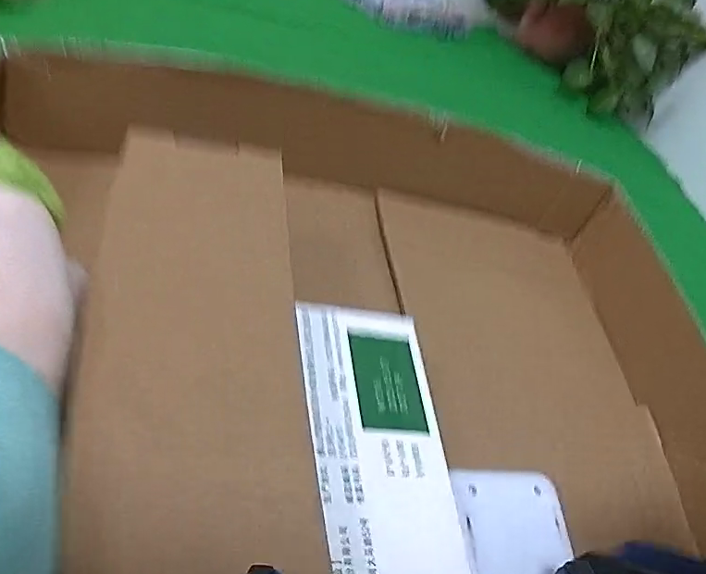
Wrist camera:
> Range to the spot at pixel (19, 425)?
Roughly 14.0 centimeters.
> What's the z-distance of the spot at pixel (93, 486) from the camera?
Roughly 15.8 centimeters.
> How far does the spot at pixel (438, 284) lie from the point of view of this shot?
Roughly 37.4 centimeters.
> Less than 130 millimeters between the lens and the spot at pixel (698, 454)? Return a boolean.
False
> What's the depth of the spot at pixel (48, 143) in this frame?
Roughly 35.6 centimeters.
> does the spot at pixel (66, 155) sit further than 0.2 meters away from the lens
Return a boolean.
True
